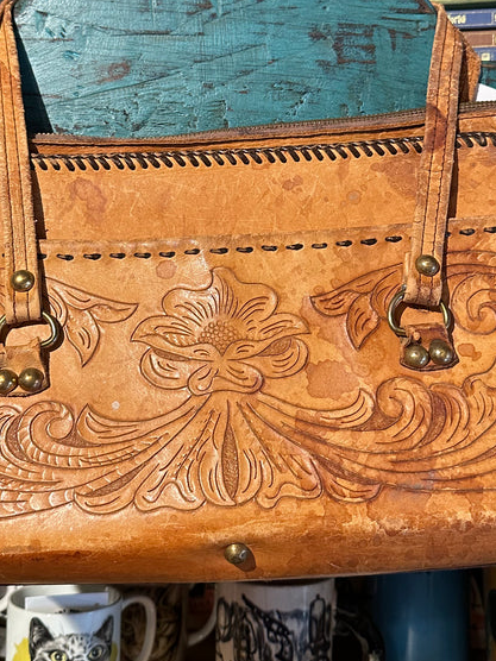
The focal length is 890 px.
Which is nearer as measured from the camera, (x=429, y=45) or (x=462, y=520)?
(x=462, y=520)

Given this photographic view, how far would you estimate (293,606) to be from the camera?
2.62ft

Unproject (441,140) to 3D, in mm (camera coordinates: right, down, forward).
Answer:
(117, -114, 527)

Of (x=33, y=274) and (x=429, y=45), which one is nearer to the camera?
(x=33, y=274)

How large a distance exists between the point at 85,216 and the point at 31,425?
0.13m

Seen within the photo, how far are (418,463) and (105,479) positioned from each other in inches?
6.9

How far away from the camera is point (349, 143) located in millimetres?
540

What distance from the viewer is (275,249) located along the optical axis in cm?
53

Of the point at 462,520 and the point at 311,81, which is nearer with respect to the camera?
the point at 462,520

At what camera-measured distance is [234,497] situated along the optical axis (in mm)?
503

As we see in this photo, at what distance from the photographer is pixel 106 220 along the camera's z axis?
1.75ft

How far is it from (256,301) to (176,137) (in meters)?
0.12

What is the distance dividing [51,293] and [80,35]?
19cm

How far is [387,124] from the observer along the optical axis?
546 mm

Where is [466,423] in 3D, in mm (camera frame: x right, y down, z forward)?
(124, 52, 514)

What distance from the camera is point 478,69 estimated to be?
0.58m

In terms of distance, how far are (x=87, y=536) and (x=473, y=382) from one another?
0.23m

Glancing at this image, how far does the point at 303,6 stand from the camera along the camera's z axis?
59cm

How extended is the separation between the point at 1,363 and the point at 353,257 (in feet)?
0.70

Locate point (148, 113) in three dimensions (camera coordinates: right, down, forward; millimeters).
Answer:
(-68, -148, 592)

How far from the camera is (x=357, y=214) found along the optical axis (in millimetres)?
532
